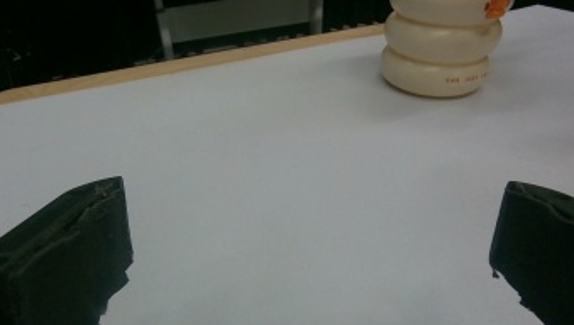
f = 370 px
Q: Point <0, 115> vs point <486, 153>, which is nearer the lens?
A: Point <486, 153>
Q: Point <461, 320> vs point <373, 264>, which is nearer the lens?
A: Point <461, 320>
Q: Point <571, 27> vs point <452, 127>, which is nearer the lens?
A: Point <452, 127>
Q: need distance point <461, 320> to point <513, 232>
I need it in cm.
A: 10.8 centimetres
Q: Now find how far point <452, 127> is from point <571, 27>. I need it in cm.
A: 35.7 centimetres
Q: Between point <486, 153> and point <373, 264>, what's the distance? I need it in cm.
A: 14.6 centimetres
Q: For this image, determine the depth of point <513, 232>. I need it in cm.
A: 8.3 centimetres
